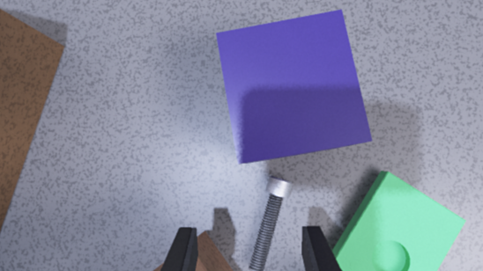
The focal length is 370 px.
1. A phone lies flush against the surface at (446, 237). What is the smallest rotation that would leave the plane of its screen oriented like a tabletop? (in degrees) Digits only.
0
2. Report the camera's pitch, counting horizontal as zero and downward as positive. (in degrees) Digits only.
85
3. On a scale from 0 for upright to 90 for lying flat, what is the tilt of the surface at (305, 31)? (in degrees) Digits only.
90
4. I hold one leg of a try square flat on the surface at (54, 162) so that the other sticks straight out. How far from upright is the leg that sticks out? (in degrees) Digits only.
0
